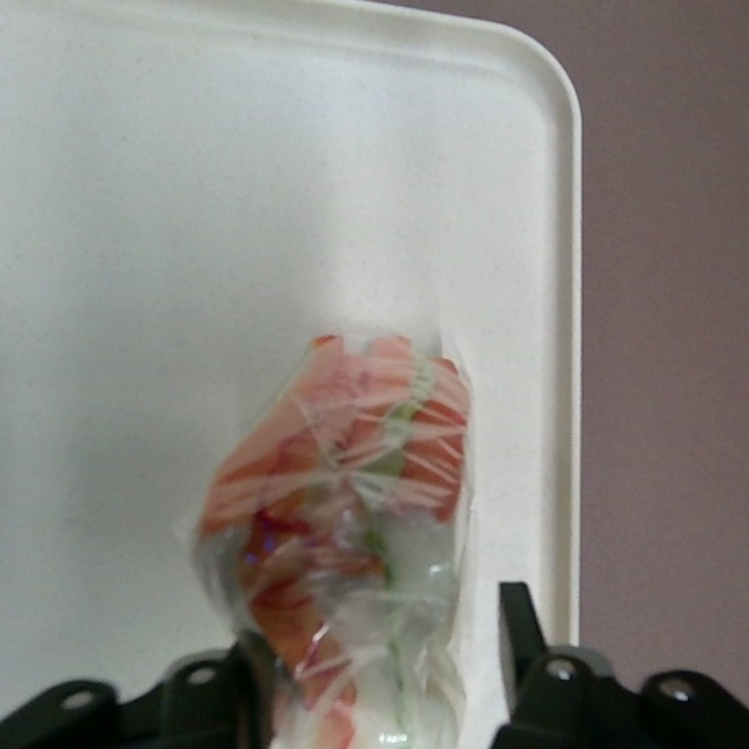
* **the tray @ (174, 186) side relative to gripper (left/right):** Left.
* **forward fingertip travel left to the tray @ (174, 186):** 7 centimetres.
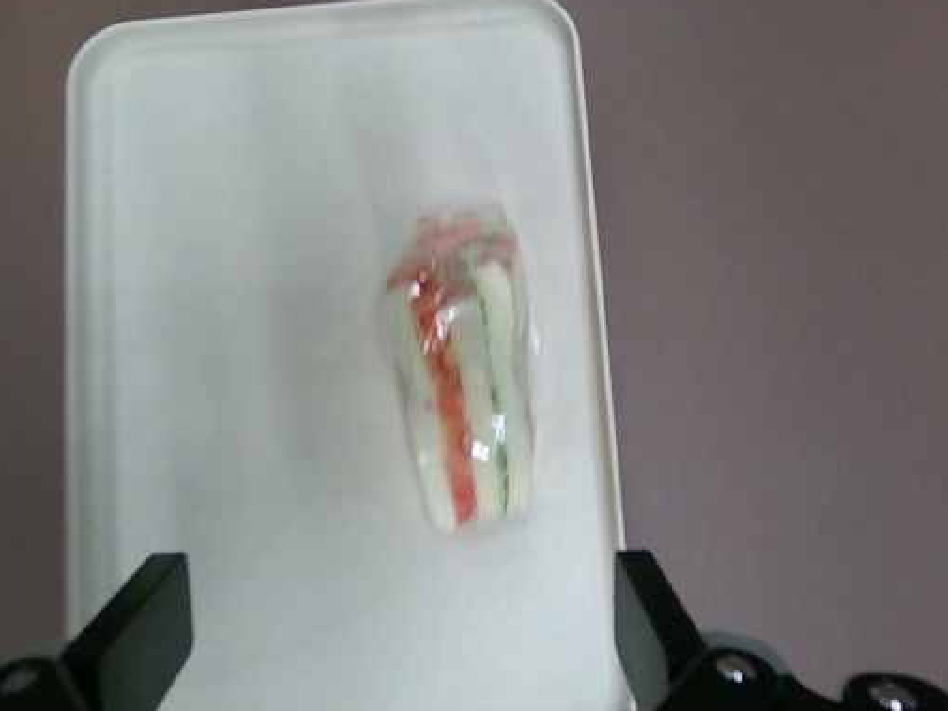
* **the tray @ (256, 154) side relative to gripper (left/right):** Left.
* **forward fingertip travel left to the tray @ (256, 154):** 24 centimetres.
